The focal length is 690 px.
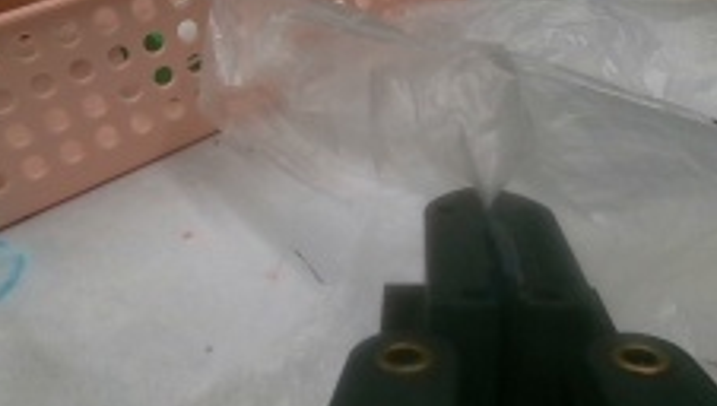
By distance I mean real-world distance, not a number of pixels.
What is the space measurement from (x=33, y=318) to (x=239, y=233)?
3.00 inches

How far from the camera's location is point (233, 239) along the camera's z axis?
270mm

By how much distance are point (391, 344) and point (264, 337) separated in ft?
0.534

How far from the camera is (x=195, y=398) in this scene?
0.707 ft

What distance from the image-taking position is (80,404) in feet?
0.719

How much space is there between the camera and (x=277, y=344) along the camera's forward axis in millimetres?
227

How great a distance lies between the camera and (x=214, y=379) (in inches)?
8.67

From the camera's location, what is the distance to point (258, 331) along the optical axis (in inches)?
9.18

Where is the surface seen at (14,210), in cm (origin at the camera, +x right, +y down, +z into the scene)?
(-13.5, 0.3, 28.7)

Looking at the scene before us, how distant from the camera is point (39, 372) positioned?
0.231m

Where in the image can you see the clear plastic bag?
(709, 150)

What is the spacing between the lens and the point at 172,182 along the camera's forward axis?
300 mm

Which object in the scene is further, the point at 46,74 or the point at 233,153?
the point at 233,153

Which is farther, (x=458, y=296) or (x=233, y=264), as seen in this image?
(x=233, y=264)

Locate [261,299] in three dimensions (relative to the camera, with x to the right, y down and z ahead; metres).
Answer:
(-0.033, 0.034, 0.244)

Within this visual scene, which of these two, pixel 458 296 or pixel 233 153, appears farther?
pixel 233 153

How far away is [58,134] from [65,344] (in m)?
0.086
